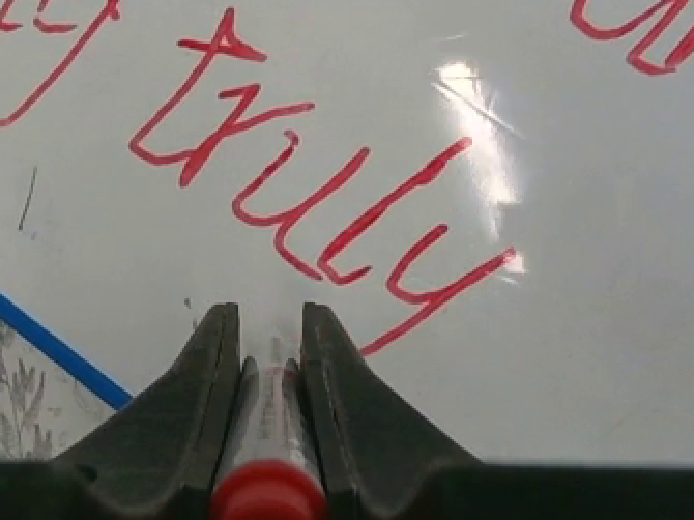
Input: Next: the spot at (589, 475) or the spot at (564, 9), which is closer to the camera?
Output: the spot at (589, 475)
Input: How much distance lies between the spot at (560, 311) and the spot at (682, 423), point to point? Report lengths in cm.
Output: approximately 3.5 centimetres
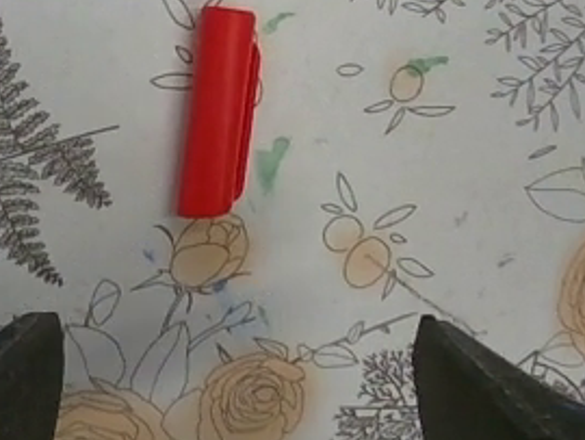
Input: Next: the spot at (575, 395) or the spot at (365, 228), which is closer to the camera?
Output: the spot at (365, 228)
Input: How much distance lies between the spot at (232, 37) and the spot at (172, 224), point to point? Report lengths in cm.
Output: approximately 4.2 centimetres
